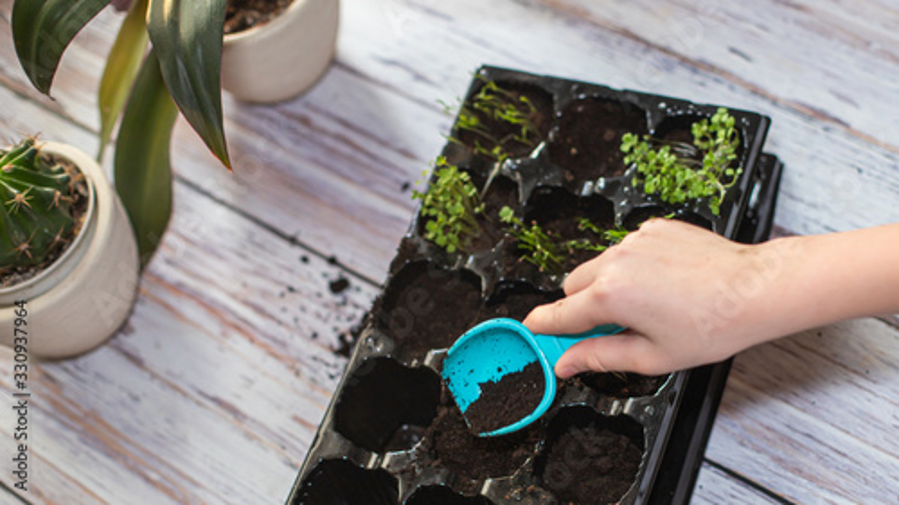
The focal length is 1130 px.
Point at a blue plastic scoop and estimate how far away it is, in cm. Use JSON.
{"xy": [506, 360], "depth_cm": 50.6}
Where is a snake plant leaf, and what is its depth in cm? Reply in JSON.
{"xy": [146, 157], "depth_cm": 56.2}
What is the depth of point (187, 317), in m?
0.604
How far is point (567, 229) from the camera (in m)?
0.551
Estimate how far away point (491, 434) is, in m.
0.498
